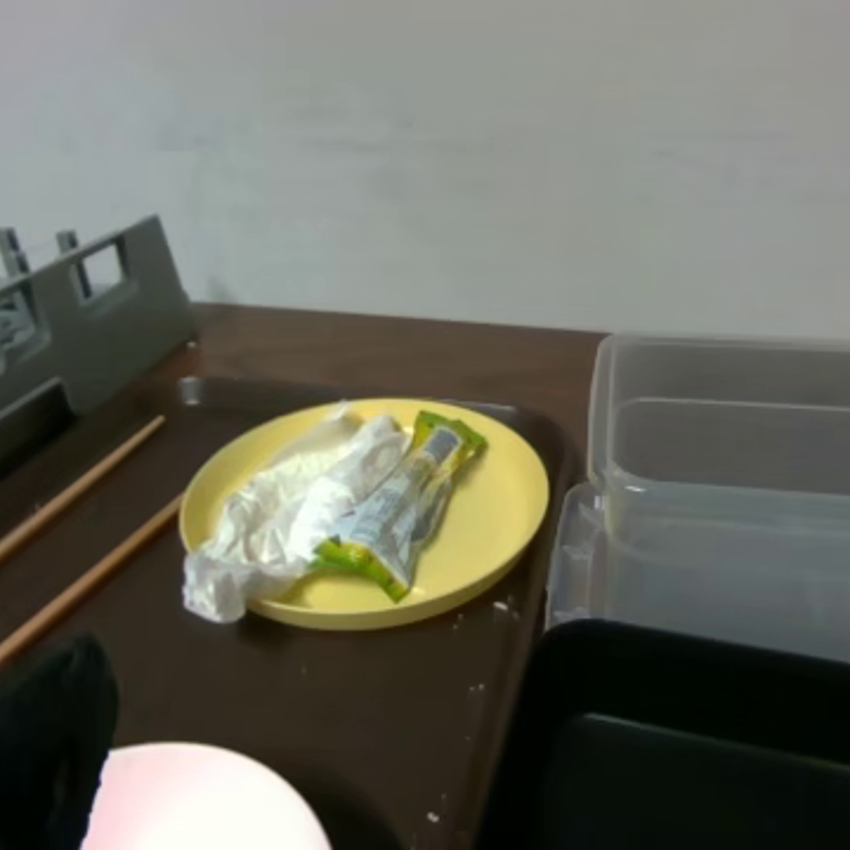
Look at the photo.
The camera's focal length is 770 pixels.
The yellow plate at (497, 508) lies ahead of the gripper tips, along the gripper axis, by 26.5 centimetres.
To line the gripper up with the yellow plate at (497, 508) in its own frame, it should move 0.6 centimetres right and 13.1 centimetres down.
